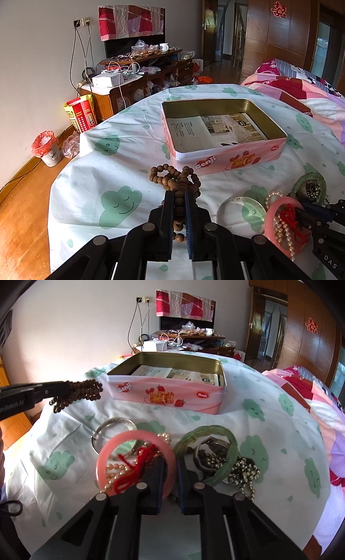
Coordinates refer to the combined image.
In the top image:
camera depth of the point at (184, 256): 0.126 meters
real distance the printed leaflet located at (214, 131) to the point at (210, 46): 3.680 meters
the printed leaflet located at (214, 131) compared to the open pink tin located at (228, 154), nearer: The open pink tin
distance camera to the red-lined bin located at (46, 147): 0.901 meters
